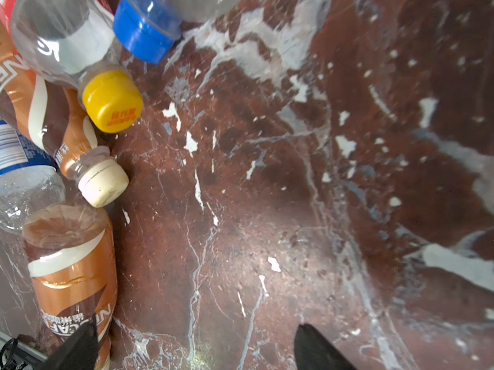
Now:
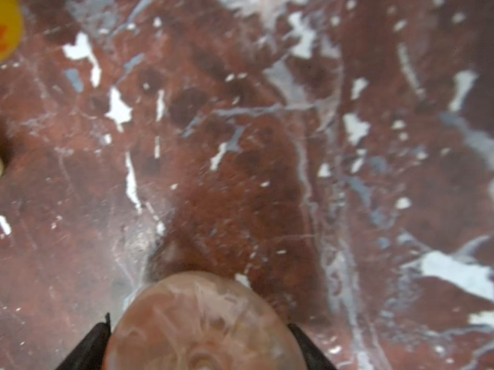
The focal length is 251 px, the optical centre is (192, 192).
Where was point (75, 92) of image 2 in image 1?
[168, 135]
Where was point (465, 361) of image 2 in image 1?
[492, 360]
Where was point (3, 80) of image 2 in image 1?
[132, 132]
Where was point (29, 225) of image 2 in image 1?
[140, 217]
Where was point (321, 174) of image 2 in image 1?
[324, 180]
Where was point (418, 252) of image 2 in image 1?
[417, 244]
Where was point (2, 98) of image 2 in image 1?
[131, 142]
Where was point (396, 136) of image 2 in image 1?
[379, 150]
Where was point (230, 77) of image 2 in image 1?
[255, 119]
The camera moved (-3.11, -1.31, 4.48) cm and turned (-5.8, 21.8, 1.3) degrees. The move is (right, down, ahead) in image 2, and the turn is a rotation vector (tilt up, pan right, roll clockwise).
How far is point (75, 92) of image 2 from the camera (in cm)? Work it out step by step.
Same point in image 1: (168, 135)
Lens distortion: small, but non-square pixels can throw off triangulation
Depth ≈ 9.7 cm
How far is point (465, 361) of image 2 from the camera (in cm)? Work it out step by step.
Same point in image 1: (492, 360)
Lens distortion: small, but non-square pixels can throw off triangulation
Depth ≈ 9.5 cm
